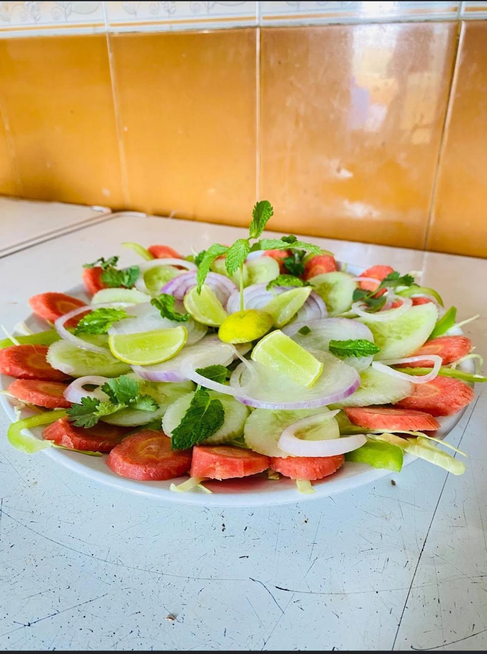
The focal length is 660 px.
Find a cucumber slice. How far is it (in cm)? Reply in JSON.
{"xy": [276, 424], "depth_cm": 29.9}
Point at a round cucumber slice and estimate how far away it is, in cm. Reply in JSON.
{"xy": [160, 397], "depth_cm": 32.7}
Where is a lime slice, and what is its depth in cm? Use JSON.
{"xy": [147, 345], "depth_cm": 34.7}
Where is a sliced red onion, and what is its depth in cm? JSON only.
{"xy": [290, 391], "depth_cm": 30.9}
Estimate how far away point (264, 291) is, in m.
0.40
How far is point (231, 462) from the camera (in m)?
0.27
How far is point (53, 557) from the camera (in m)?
0.28
